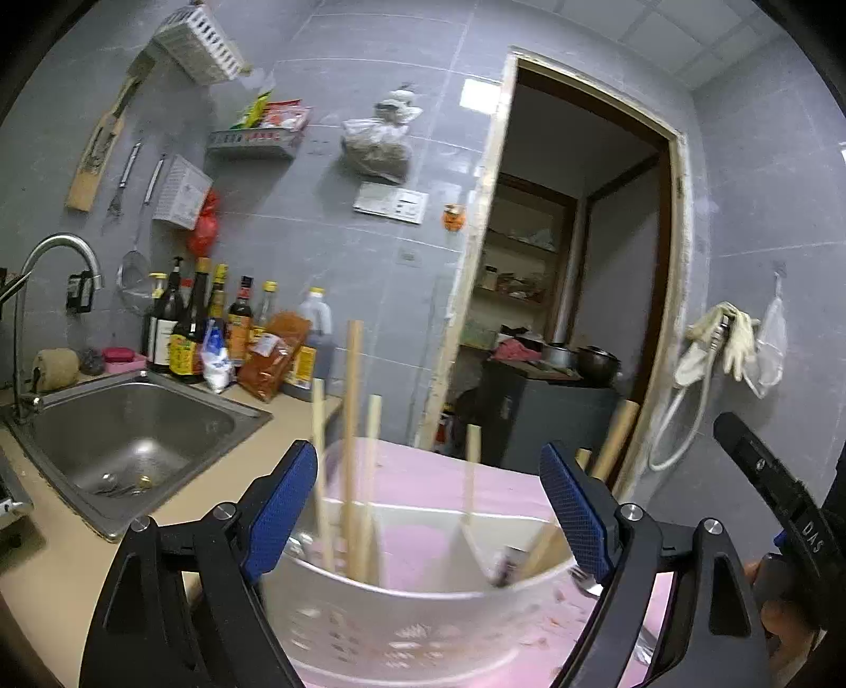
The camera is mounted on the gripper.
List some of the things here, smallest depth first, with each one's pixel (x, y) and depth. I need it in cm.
white plastic basket: [184, 190]; 51.9 cm
brown spice bag: [274, 352]; 63.2 cm

